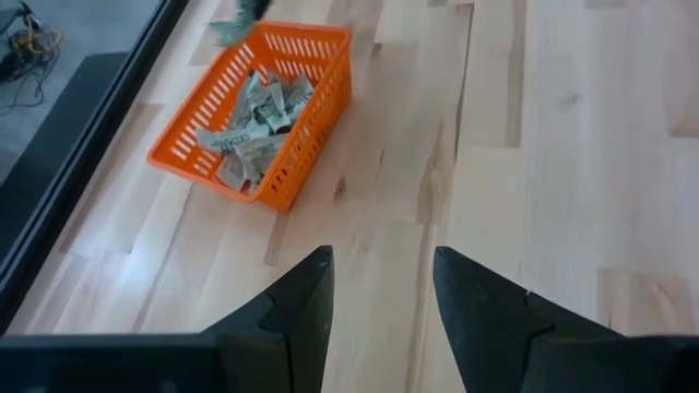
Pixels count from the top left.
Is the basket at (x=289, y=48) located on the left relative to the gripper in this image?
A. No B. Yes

B. Yes

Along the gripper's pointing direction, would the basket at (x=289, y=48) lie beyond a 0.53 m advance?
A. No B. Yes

A. No

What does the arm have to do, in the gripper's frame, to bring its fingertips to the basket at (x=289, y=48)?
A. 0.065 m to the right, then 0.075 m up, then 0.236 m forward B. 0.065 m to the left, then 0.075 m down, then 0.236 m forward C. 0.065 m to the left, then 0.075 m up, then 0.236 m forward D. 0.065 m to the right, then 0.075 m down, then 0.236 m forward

C. 0.065 m to the left, then 0.075 m up, then 0.236 m forward

